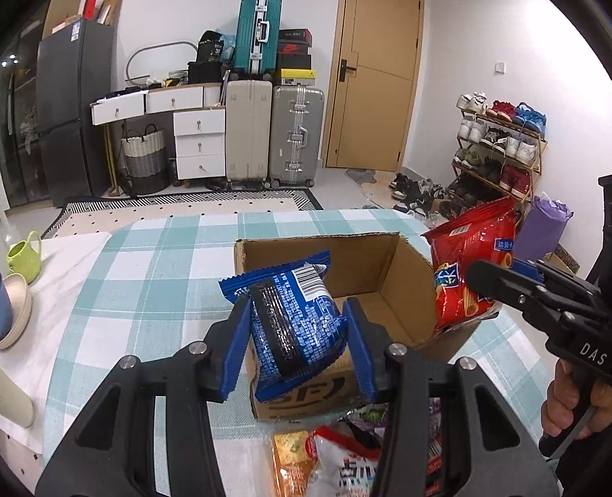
Relative to the camera, the open box near [400, 276] sits at a depth of 1.1 ft.
Straight-line distance, the blue packet near [293, 323] to the surface at [212, 96]: 6.4 ft.
Measured in 3D, the distance from the surface at [185, 49] to the surface at [184, 94] is 2.5 ft.
